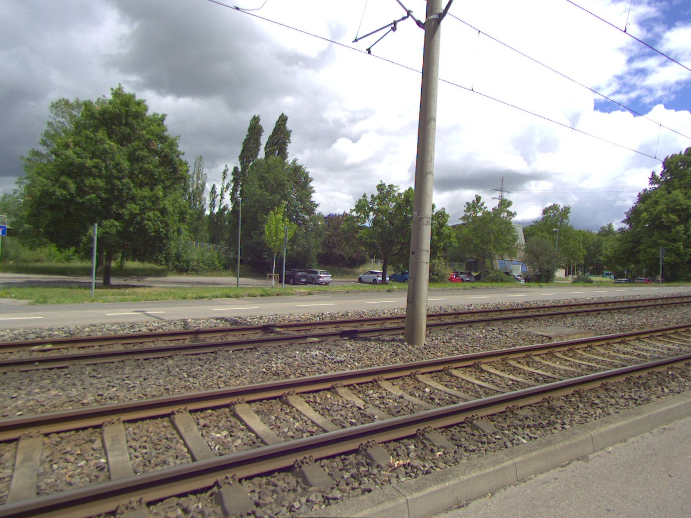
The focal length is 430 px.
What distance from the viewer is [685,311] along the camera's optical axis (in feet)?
45.7

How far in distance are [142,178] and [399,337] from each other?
81.0 ft

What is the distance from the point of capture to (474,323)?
9.80m

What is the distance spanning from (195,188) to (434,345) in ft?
242

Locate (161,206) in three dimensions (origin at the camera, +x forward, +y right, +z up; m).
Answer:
(23.08, -10.21, 2.76)

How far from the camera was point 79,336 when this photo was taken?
22.1 ft

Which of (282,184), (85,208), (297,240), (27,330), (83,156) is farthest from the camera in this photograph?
(297,240)

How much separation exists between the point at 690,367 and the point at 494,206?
52.5m

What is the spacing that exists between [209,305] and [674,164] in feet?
172

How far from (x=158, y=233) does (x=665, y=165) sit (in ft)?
161

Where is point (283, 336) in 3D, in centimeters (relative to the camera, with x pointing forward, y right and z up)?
(720, -106, -128)

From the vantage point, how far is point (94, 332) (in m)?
7.45

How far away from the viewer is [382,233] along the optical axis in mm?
29934

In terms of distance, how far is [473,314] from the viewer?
39.2ft

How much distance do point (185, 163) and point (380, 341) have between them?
76.7ft

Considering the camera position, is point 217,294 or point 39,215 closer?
point 217,294

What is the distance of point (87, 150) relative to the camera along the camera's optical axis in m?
21.6

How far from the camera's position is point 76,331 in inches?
289

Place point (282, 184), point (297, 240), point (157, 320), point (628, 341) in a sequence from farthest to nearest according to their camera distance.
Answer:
1. point (297, 240)
2. point (282, 184)
3. point (628, 341)
4. point (157, 320)

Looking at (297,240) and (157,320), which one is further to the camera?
(297,240)

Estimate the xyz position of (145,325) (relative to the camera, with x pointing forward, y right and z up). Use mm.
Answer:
(7950, -3829, -1220)

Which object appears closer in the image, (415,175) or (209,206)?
(415,175)

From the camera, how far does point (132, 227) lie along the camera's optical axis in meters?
22.2
